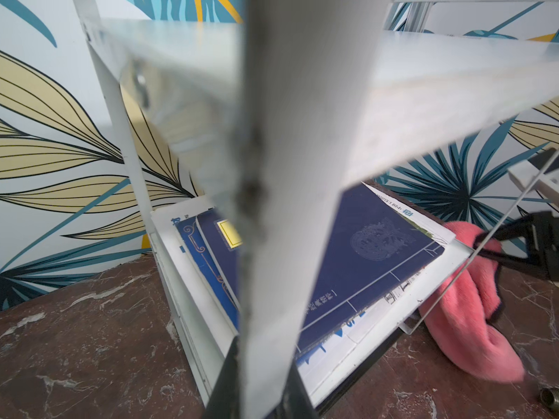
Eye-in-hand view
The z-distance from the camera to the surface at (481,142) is 23.0 inches.
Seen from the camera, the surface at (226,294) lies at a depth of 6.9 inches.
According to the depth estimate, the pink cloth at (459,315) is 13.2 inches from the camera.
